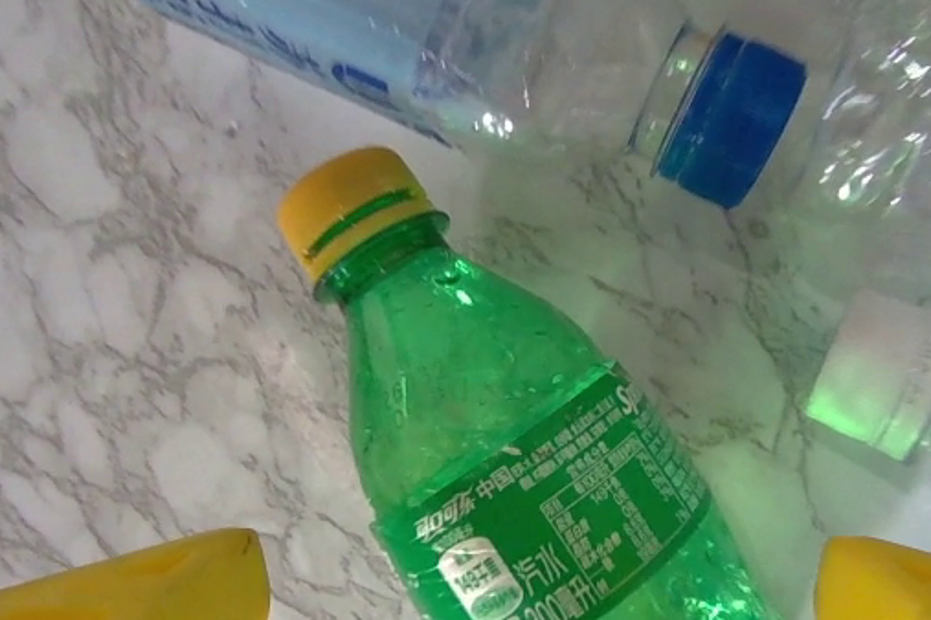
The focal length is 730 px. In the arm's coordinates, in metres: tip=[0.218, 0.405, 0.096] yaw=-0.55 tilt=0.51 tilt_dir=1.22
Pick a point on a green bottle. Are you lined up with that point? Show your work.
Green bottle: pixel (538, 525)
Spot straight below the gripper: (558, 527)
Offset right in the picture ≈ -0.003 m
Offset up in the picture ≈ -0.001 m
Picture right, in the arm's axes = (cos(yaw), sin(yaw)) = (cos(-0.55), sin(-0.55)) = (0.853, -0.523)
Picture up, in the arm's axes = (-sin(yaw), cos(yaw)) = (0.523, 0.853)
Move = offset right × picture right + offset up × picture up = -0.003 × (0.853, -0.523) + (-0.001) × (0.523, 0.853) = (-0.003, 0.001) m
Target = tip + move = (0.218, 0.405) + (-0.003, 0.001) = (0.215, 0.406) m
Length of the move = √((-0.003)² + 0.001²) = 0.003 m
Lined up (within 0.02 m)? 0.003 < 0.02, so yes
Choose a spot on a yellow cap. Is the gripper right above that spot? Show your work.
Yellow cap: pixel (355, 210)
Spot straight below the gripper: (558, 527)
Offset right in the picture ≈ -0.041 m
Offset up in the picture ≈ 0.055 m
Picture right, in the arm's axes = (cos(yaw), sin(yaw)) = (cos(-0.55), sin(-0.55)) = (0.853, -0.523)
Picture up, in the arm's axes = (-sin(yaw), cos(yaw)) = (0.523, 0.853)
Move = offset right × picture right + offset up × picture up = -0.041 × (0.853, -0.523) + 0.055 × (0.523, 0.853) = (-0.006, 0.068) m
Target = tip + move = (0.218, 0.405) + (-0.006, 0.068) = (0.212, 0.473) m
Length of the move = √((-0.006)² + 0.068²) = 0.068 m
Lined up (within 0.02 m)? 0.068 ≥ 0.02, so no
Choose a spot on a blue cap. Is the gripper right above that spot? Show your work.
Blue cap: pixel (731, 120)
Spot straight below the gripper: (558, 527)
Offset right in the picture ≈ 0.031 m
Offset up in the picture ≈ 0.070 m
Picture right, in the arm's axes = (cos(yaw), sin(yaw)) = (cos(-0.55), sin(-0.55)) = (0.853, -0.523)
Picture up, in the arm's axes = (-sin(yaw), cos(yaw)) = (0.523, 0.853)
Move = offset right × picture right + offset up × picture up = 0.031 × (0.853, -0.523) + 0.070 × (0.523, 0.853) = (0.063, 0.043) m
Target = tip + move = (0.218, 0.405) + (0.063, 0.043) = (0.281, 0.448) m
Length of the move = √(0.063² + 0.043²) = 0.076 m
Lined up (within 0.02 m)? 0.076 ≥ 0.02, so no
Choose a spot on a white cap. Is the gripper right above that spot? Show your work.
White cap: pixel (886, 378)
Spot straight below the gripper: (558, 527)
Offset right in the picture ≈ 0.059 m
Offset up in the picture ≈ 0.022 m
Picture right, in the arm's axes = (cos(yaw), sin(yaw)) = (cos(-0.55), sin(-0.55)) = (0.853, -0.523)
Picture up, in the arm's axes = (-sin(yaw), cos(yaw)) = (0.523, 0.853)
Move = offset right × picture right + offset up × picture up = 0.059 × (0.853, -0.523) + 0.022 × (0.523, 0.853) = (0.062, -0.012) m
Target = tip + move = (0.218, 0.405) + (0.062, -0.012) = (0.280, 0.393) m
Length of the move = √(0.062² + (-0.012)²) = 0.063 m
Lined up (within 0.02 m)? 0.063 ≥ 0.02, so no
